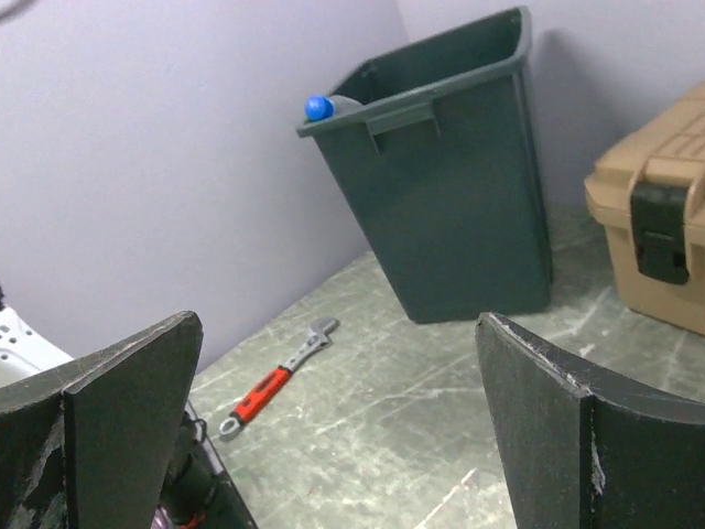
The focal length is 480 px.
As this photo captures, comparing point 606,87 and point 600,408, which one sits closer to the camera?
point 600,408

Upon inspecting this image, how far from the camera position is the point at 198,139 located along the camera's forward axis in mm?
780

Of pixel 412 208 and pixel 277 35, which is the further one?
pixel 277 35

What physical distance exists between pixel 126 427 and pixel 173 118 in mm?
738

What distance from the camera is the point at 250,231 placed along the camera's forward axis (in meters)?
0.87

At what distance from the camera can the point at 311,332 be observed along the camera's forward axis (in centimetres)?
79.9

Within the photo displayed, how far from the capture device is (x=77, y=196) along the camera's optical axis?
0.71 meters

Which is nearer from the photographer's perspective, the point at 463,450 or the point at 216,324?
the point at 463,450

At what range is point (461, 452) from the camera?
0.53 metres

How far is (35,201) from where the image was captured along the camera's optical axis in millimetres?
684

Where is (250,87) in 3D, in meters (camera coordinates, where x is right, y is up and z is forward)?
(-0.172, 0.297, 0.802)

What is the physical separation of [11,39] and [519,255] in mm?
721

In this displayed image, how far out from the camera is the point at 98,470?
9.2 cm

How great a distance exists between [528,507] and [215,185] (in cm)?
78.0

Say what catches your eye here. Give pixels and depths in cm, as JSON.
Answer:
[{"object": "blue cap", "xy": [322, 107], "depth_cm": 54.9}]

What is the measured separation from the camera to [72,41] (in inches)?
26.06

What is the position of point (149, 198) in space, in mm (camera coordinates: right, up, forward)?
(-324, 105, 762)

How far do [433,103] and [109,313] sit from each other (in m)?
0.61
